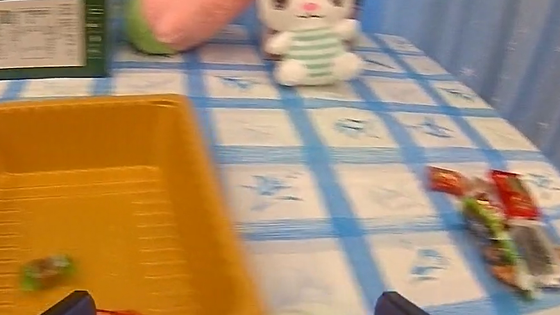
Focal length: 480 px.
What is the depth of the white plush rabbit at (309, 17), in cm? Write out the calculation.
Real size ≈ 11.8 cm
Edges: (263, 23), (351, 13)
Size in pixels = √((351 - 263)² + (23 - 13)²) = 89 px
Depth = focal length × real size / size in pixels = 480 × 11.8 / 89 = 63.6 cm
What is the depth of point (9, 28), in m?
0.547
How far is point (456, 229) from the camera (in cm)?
43.3
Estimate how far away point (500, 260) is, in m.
0.379
